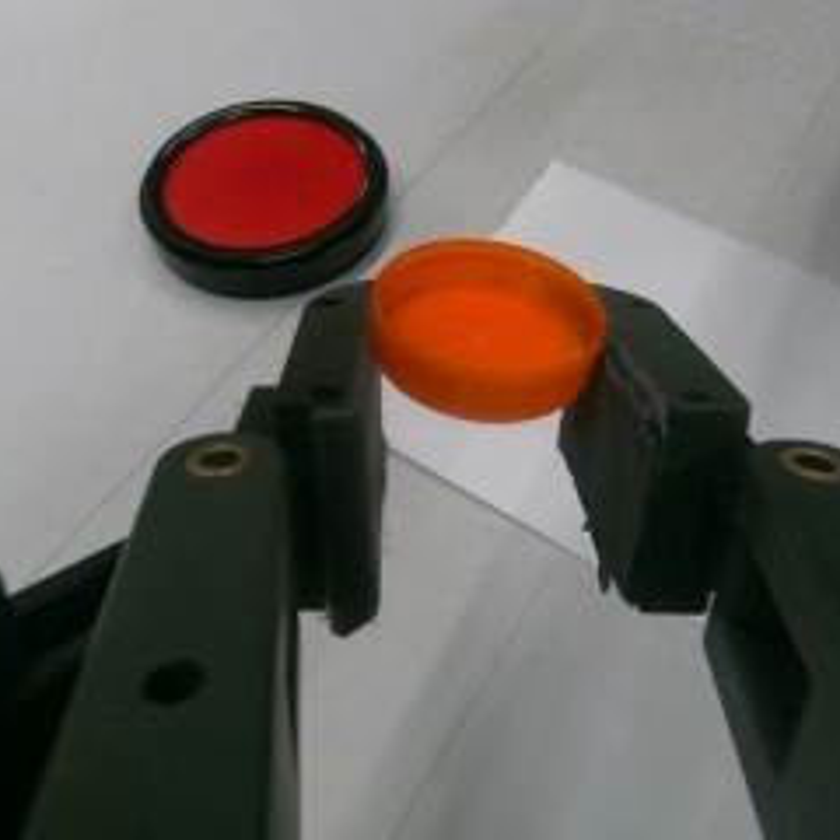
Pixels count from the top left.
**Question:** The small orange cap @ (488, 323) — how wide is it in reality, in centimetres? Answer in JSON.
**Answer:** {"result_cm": 2.5}

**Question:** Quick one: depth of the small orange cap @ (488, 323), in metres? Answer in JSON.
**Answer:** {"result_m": 0.084}

